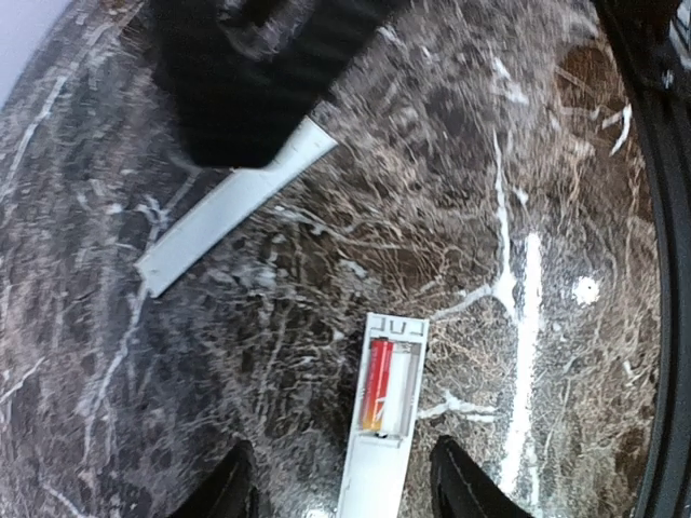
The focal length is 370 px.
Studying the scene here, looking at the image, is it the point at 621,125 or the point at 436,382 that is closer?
the point at 436,382

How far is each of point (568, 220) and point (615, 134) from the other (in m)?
0.09

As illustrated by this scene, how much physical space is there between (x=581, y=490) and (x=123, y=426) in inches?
11.07

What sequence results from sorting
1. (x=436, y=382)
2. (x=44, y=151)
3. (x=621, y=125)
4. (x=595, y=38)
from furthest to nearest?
(x=44, y=151)
(x=595, y=38)
(x=621, y=125)
(x=436, y=382)

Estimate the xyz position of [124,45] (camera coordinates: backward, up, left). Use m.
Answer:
(-0.299, 0.225, 0.222)

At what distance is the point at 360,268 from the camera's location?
0.663 feet

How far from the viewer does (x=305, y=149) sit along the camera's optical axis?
0.23 metres

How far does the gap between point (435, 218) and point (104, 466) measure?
0.885 ft

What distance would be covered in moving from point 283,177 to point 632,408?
10.05 inches

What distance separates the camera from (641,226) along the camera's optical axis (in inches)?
7.14

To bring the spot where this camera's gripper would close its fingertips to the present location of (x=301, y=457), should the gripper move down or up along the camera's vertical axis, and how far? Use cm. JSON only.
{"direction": "down", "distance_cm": 5.1}

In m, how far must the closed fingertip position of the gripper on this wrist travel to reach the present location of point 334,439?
0.10

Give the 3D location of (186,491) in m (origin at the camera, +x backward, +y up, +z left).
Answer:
(-0.180, -0.139, 0.090)

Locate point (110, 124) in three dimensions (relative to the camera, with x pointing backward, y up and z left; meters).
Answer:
(-0.266, 0.118, 0.197)

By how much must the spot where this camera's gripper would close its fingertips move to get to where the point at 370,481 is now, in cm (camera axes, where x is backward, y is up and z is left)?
(-5.8, -4.9, -1.3)

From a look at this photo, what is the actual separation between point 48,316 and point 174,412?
5.53 inches

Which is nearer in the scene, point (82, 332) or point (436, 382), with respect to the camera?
point (436, 382)

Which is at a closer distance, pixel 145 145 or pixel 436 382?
pixel 436 382

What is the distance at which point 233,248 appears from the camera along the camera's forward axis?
216 mm

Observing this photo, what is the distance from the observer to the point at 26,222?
0.841ft

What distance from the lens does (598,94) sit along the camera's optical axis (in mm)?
209

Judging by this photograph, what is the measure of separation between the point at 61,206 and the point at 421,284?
291 millimetres

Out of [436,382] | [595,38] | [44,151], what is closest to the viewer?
[436,382]

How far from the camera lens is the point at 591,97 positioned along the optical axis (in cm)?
20.9

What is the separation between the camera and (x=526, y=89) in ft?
0.71

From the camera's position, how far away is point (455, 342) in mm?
184

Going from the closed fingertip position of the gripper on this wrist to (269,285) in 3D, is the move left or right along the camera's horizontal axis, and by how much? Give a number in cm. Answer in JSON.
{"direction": "left", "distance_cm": 4.0}
